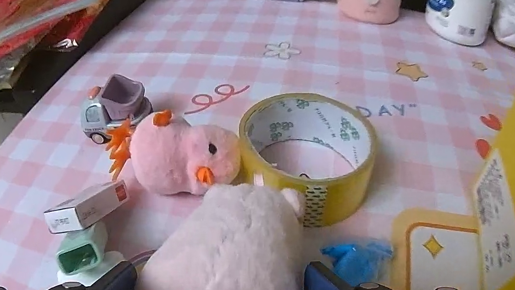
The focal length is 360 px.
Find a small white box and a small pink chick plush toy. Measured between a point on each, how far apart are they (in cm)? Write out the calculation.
Small white box: at (86, 207), depth: about 20.2 cm
Small pink chick plush toy: at (184, 162), depth: about 22.5 cm
Offset in the image plane: about 6.3 cm
Depth offset = 22.5 - 20.2 = 2.3 cm
Distance = sqrt(offset in the image plane^2 + depth offset^2) = sqrt(6.3^2 + 2.3^2) = 6.7 cm
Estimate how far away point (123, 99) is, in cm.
28.5
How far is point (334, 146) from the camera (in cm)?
26.0
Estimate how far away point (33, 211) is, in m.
0.259
